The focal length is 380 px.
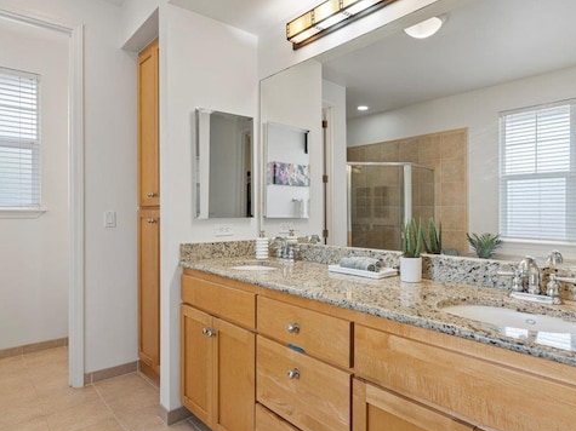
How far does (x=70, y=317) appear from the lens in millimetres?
2640

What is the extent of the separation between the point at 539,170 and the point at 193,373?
71.8 inches

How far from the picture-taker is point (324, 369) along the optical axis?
1.24m

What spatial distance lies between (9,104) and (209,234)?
2.21m

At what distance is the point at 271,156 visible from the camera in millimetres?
2427

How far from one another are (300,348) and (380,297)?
0.35 m

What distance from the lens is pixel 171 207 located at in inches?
84.2

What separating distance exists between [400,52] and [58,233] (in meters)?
3.06

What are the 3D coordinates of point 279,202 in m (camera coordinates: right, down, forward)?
(-0.05, -0.08, 2.41)

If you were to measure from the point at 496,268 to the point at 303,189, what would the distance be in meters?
1.18

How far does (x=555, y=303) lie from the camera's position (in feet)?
3.65

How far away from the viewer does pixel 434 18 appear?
1.54 m

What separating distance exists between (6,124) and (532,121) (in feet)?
11.9

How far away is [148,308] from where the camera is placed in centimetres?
271

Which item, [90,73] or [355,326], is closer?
[355,326]

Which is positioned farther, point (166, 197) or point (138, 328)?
point (138, 328)

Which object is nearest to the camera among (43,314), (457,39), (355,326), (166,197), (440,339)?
(440,339)

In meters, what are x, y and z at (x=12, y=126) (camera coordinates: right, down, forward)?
(-2.19, -0.71, 3.21)

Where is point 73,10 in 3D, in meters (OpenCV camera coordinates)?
(-1.42, -1.36, 2.64)

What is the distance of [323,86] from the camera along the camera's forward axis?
208cm

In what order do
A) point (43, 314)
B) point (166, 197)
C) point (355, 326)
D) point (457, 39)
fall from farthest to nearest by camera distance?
point (43, 314)
point (166, 197)
point (457, 39)
point (355, 326)

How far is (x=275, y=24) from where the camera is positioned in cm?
235
